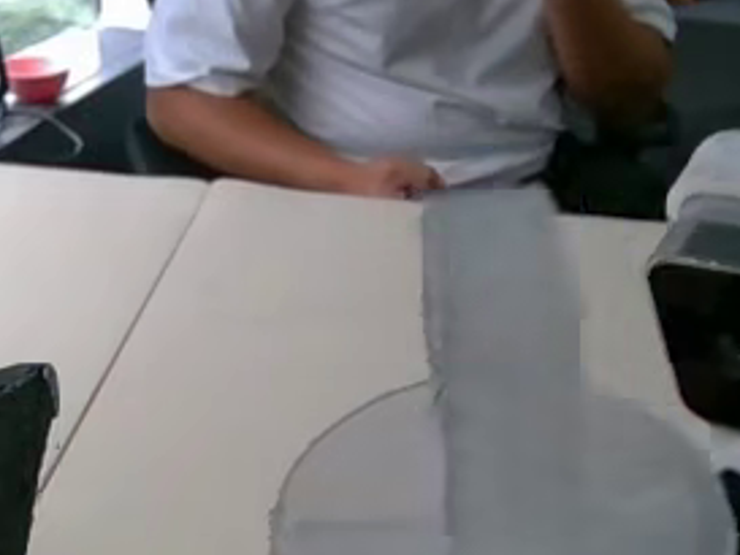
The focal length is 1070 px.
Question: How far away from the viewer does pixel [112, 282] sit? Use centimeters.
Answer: It's about 60.7 cm away.

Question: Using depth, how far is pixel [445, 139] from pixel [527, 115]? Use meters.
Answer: That's roughly 0.091 m.

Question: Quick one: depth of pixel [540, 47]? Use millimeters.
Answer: Its depth is about 1097 mm.

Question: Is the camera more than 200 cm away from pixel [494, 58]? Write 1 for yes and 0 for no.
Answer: 0

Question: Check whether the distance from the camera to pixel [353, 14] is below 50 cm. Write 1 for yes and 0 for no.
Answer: 0

